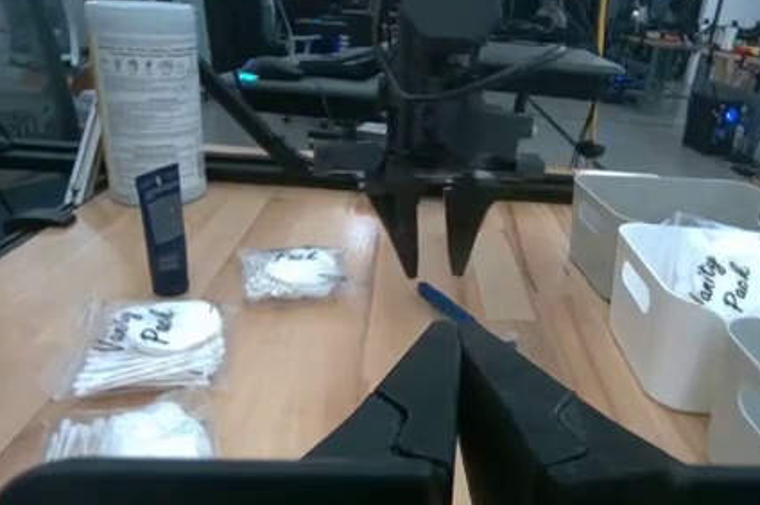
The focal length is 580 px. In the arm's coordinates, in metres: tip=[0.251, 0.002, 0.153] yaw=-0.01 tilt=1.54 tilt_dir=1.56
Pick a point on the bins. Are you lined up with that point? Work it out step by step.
Bins: pixel (669, 342)
Where the gripper would land if lowered straight down: below the image
Gap right in the image ≈ 0.159 m
Gap up in the image ≈ 0.215 m
Image right, in the arm's axes = (cos(yaw), sin(yaw)) = (cos(-0.01), sin(-0.01)) = (1.000, -0.010)
Image up, in the arm's axes = (-sin(yaw), cos(yaw)) = (0.010, 1.000)
Move = gap right × image right + gap up × image up = 0.159 × (1.000, -0.010) + 0.215 × (0.010, 1.000) = (0.161, 0.213) m
Target = tip + move = (0.251, 0.002) + (0.161, 0.213) = (0.412, 0.215) m
Length of the move = √(0.161² + 0.213²) = 0.267 m
Lined up (within 0.02 m)? 0.267 ≥ 0.02, so no
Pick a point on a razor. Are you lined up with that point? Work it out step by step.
Razor: pixel (450, 305)
Where the gripper would land if lowered straight down: below the image
Gap right in the image ≈ 0.032 m
Gap up in the image ≈ 0.316 m
Image right, in the arm's axes = (cos(yaw), sin(yaw)) = (cos(-0.01), sin(-0.01)) = (1.000, -0.010)
Image up, in the arm's axes = (-sin(yaw), cos(yaw)) = (0.010, 1.000)
Move = gap right × image right + gap up × image up = 0.032 × (1.000, -0.010) + 0.316 × (0.010, 1.000) = (0.035, 0.316) m
Target = tip + move = (0.251, 0.002) + (0.035, 0.316) = (0.286, 0.318) m
Length of the move = √(0.035² + 0.316²) = 0.318 m
Lined up (within 0.02 m)? 0.318 ≥ 0.02, so no
